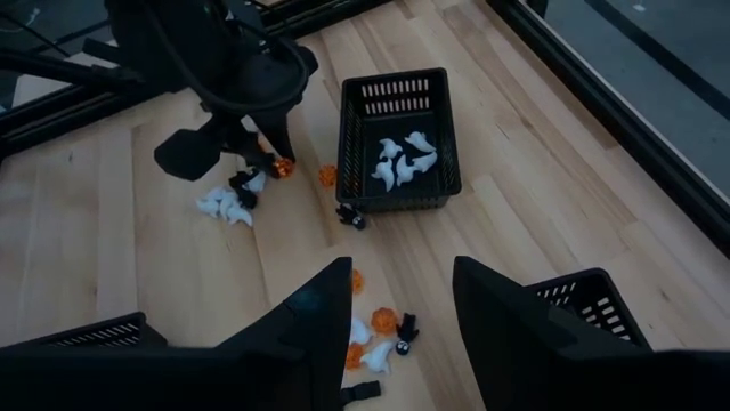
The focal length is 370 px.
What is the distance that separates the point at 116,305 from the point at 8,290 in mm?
147

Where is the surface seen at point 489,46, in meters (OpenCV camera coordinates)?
(0.153, -0.204, 0.471)

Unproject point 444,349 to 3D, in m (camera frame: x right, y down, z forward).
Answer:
(0.063, 0.122, 0.314)

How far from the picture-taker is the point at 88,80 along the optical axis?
0.480 metres

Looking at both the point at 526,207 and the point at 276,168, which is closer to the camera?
the point at 526,207

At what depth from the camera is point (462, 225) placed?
0.364 meters

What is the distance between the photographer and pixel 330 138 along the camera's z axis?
0.444 metres

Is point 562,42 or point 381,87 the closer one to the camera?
point 381,87

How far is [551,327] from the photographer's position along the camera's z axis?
0.065 metres

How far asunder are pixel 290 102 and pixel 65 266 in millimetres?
340

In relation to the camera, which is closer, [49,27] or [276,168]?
[276,168]

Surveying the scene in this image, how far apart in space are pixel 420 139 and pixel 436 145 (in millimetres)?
18

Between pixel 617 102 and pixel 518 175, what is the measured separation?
0.128 m

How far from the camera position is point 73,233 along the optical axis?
0.441m

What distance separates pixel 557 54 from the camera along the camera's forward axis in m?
0.424

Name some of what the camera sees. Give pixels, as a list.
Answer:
- mesh basket (398, 136)

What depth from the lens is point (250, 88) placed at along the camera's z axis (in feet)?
1.006

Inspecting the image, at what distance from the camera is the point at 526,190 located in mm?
371
